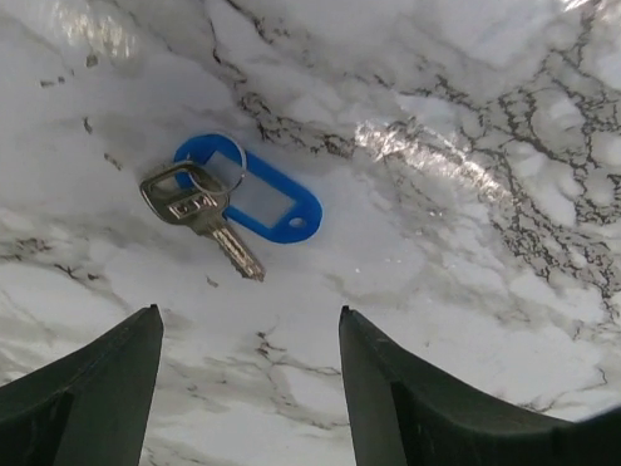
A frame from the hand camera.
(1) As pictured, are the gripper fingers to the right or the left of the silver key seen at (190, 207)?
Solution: Right
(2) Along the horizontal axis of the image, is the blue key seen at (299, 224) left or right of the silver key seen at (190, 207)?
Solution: Right
